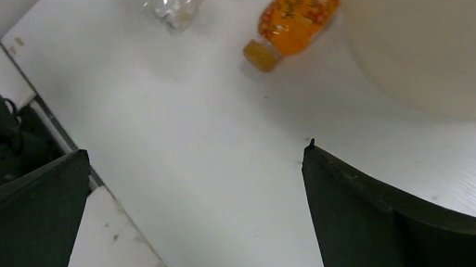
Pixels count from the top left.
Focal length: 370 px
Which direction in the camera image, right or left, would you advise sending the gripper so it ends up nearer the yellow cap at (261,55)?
Right.
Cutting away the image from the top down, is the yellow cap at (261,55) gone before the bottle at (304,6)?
No.
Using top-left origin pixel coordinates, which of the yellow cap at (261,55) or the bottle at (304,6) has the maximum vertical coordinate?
The yellow cap.
